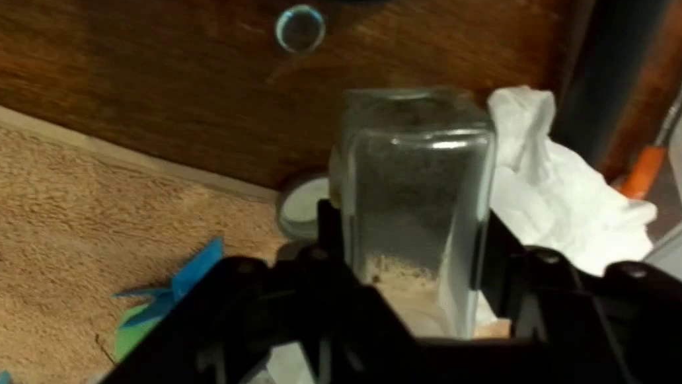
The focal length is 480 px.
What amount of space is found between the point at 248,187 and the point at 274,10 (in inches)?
3.44

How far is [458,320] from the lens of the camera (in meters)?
0.168

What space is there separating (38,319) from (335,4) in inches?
8.86

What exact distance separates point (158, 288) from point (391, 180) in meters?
0.171

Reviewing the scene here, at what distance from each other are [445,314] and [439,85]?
0.113 m

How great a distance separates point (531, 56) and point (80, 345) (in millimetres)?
293

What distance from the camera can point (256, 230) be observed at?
249 millimetres

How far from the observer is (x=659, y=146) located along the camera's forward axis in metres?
0.315

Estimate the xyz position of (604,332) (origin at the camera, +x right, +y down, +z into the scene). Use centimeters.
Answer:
(4.9, 2.6, 9.4)

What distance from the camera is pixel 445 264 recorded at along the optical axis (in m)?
0.158

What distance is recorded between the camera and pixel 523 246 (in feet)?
0.452

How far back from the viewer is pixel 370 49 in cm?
20.7

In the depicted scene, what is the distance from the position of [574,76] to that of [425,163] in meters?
0.137

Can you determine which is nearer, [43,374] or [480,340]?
[480,340]

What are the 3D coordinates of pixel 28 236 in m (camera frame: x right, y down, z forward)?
(-0.141, 0.020, 0.211)

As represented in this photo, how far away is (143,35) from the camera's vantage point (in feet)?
0.570

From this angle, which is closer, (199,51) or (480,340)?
(480,340)

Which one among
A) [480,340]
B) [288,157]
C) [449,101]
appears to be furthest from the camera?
[288,157]

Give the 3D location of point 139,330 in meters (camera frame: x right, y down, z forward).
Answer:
(-0.107, 0.074, 0.253)

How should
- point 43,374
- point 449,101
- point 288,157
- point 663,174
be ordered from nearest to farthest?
point 449,101, point 288,157, point 43,374, point 663,174

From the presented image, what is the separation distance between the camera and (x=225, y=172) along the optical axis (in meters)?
0.228

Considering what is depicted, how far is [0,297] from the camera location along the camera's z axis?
236 millimetres

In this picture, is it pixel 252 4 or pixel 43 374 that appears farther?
pixel 43 374
